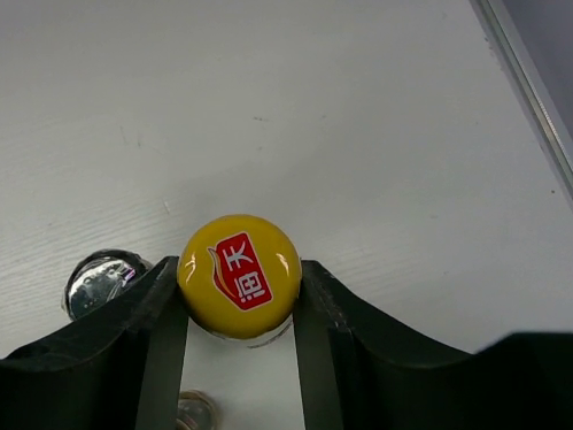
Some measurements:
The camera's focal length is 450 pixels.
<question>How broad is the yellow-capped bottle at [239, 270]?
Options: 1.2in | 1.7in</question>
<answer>1.2in</answer>
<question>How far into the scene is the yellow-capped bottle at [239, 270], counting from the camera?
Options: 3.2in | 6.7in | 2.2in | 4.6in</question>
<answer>4.6in</answer>
